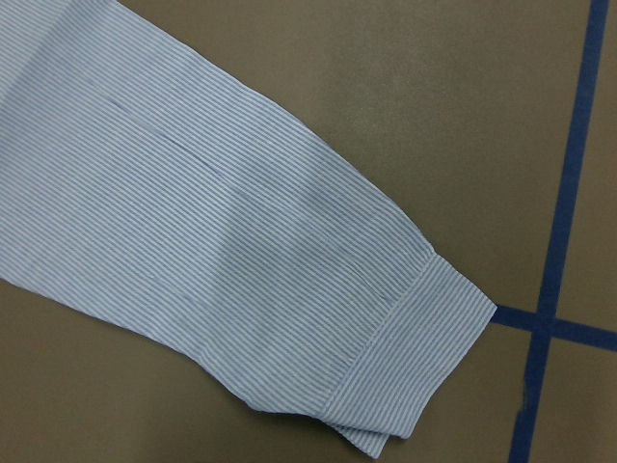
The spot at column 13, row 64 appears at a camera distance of 0.262 metres.
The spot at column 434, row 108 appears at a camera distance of 0.251 metres.
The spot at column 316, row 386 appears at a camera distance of 0.224 metres.
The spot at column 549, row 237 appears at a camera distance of 0.238 metres.
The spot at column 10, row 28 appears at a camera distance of 0.266 metres.
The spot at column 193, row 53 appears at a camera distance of 0.257 metres.
